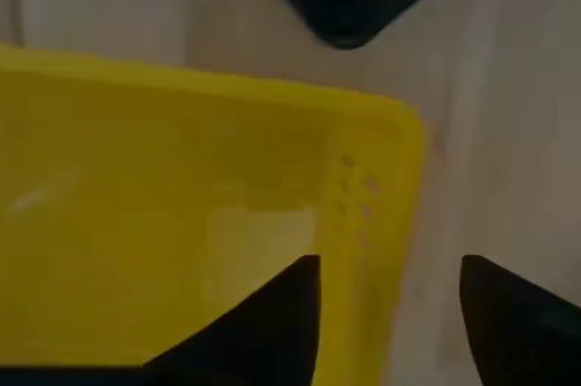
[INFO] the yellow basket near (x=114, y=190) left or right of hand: Left
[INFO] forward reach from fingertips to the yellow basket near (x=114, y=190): 1.9 inches
